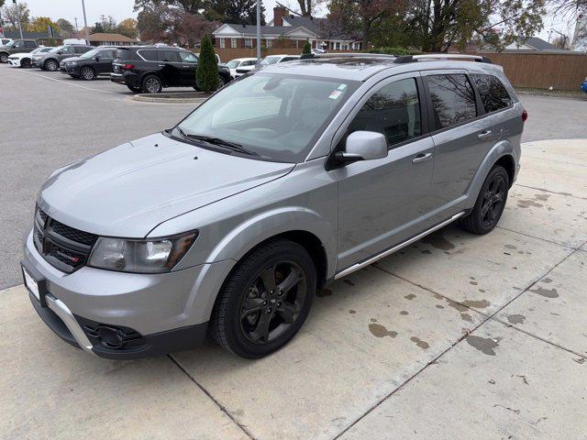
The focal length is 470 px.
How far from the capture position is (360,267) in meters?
3.44

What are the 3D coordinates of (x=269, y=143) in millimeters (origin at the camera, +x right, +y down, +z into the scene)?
(-164, -515, 3145)

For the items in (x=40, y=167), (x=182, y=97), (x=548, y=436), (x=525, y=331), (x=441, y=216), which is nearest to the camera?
(x=548, y=436)

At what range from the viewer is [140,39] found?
61.3m

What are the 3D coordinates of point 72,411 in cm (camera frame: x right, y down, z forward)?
(-117, 102, 248)

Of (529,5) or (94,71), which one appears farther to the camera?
(529,5)

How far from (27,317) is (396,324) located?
8.54 feet

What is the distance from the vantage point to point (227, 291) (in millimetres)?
2551

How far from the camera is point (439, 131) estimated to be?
3.88m

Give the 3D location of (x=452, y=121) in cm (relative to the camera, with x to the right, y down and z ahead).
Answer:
(138, -85, 404)

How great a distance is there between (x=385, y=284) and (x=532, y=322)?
1.10 metres

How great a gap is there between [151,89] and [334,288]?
15.9m

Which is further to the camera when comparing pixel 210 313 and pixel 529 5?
pixel 529 5

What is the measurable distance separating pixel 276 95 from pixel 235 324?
1850 mm

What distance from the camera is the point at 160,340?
2420 millimetres

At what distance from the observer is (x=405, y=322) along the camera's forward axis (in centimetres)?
333

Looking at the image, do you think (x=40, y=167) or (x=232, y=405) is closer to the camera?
(x=232, y=405)

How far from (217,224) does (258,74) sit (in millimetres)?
1975

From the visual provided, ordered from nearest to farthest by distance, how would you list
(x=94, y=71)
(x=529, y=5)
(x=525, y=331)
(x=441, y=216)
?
1. (x=525, y=331)
2. (x=441, y=216)
3. (x=94, y=71)
4. (x=529, y=5)

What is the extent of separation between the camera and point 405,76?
3602 millimetres

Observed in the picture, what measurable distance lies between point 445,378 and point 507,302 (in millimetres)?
1185

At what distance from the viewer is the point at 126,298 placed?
7.42 feet

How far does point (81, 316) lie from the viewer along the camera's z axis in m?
2.35
